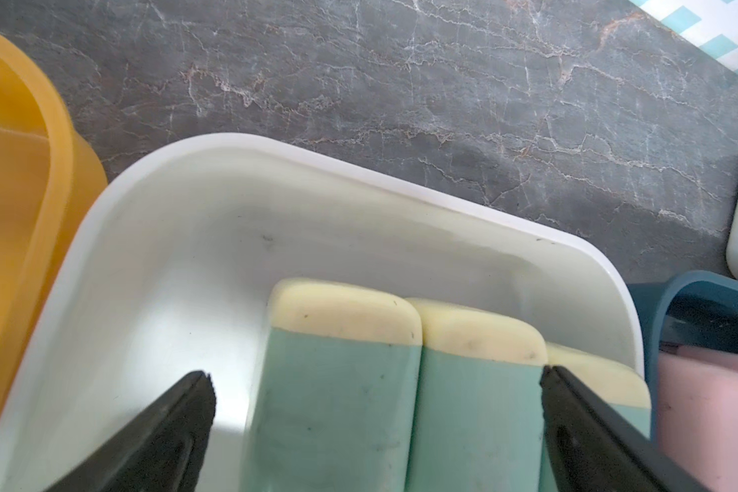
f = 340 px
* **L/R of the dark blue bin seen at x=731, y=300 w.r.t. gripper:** right
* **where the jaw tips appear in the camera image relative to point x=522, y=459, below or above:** above
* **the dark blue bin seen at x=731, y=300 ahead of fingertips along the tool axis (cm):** 11
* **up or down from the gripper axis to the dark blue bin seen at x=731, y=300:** down
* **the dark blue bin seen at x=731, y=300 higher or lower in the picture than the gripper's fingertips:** higher
